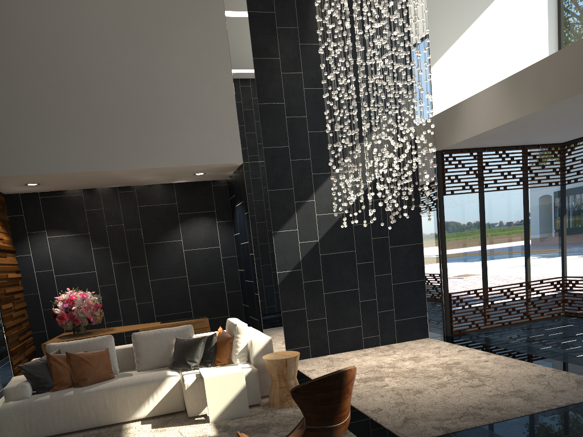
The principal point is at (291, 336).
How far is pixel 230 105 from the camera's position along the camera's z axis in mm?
6396

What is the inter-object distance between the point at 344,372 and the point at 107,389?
3.19 m

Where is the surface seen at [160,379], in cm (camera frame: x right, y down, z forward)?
(-136, 45, 511)

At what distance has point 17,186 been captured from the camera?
21.2 feet

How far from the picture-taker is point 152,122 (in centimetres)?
616

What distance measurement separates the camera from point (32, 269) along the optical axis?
715 cm

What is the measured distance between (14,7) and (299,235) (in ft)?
13.8

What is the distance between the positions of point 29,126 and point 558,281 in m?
8.03

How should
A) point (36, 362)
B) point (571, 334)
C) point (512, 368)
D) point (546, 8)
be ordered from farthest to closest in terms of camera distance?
point (546, 8)
point (571, 334)
point (512, 368)
point (36, 362)

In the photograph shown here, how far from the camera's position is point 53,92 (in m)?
5.81

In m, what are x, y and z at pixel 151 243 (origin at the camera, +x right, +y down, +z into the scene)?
(-2.16, -1.43, 7.56)

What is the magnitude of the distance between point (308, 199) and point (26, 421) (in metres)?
4.45

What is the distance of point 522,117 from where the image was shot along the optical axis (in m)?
5.67

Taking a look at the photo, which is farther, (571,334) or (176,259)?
(176,259)

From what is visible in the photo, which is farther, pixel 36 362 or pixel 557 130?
pixel 557 130

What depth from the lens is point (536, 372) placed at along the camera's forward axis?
529 cm

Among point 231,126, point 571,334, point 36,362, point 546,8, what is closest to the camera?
point 36,362

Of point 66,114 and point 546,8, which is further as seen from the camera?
point 546,8

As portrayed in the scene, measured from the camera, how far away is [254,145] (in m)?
6.55

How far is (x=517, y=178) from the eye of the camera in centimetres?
766

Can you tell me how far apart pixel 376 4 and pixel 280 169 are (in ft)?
7.24

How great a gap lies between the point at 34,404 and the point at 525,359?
5436 millimetres

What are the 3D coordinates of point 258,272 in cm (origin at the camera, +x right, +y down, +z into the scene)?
(-46, -88, 679)
